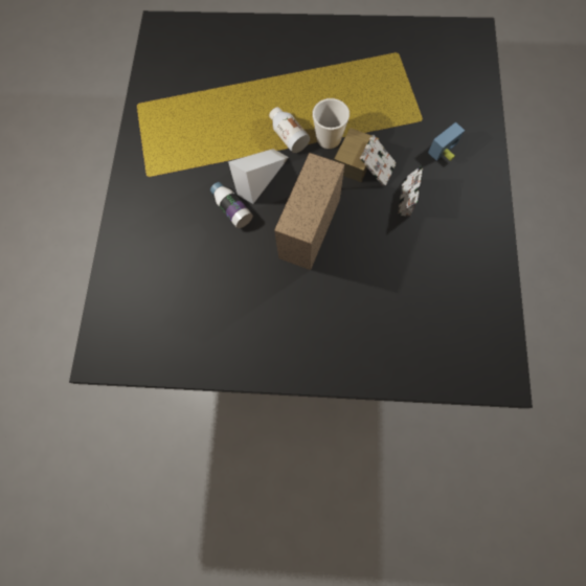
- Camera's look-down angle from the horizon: 72°
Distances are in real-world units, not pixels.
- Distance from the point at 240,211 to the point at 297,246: 17.2 centimetres
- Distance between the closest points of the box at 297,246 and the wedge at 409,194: 13.0 centimetres
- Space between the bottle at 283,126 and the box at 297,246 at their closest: 9.5 centimetres
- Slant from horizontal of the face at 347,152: 0°
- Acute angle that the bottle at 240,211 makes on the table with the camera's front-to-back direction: 33°
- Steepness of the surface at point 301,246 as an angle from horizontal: 90°
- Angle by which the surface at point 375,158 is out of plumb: 44°
